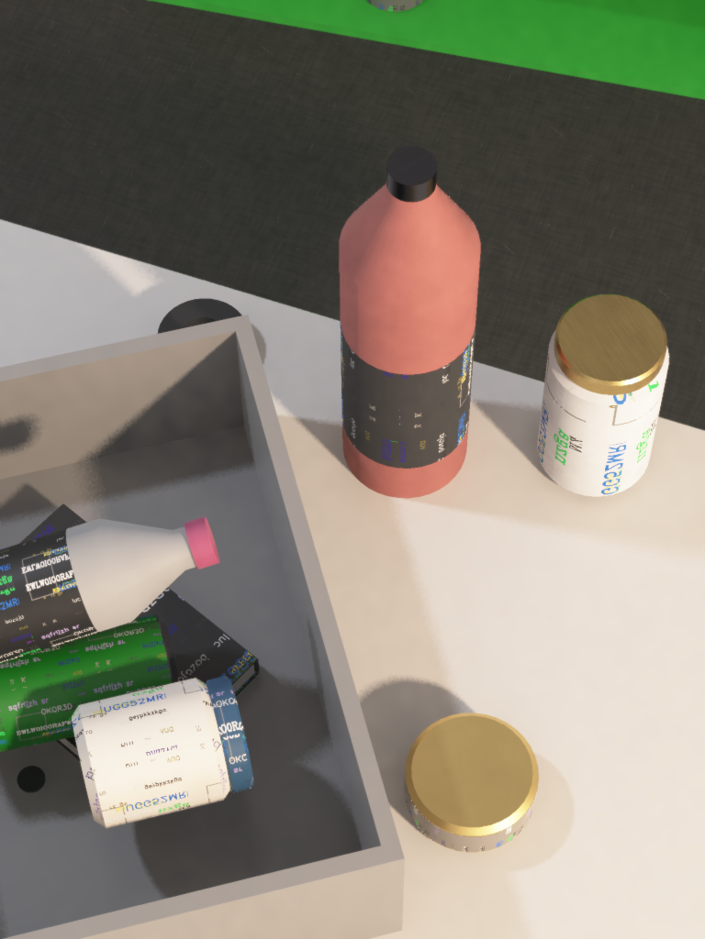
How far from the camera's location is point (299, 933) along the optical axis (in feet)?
4.486

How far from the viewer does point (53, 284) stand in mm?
1673

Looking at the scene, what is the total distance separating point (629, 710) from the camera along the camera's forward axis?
1.488 metres

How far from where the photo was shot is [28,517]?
1.565 m

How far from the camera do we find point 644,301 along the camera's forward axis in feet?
8.783

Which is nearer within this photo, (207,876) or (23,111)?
(207,876)

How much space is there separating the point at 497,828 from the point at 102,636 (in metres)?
0.276

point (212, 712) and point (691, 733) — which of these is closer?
point (212, 712)

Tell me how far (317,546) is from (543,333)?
1.148 metres

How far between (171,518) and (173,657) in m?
0.171

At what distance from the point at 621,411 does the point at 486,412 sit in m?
0.158

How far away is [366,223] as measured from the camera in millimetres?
1369

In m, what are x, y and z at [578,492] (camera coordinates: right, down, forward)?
(0.157, 0.016, 1.567)

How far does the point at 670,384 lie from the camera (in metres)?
2.615

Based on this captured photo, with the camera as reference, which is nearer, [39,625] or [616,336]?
[39,625]

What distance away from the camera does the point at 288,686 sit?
1496mm

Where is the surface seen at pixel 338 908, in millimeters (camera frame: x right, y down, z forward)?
(-9, 263, 1348)
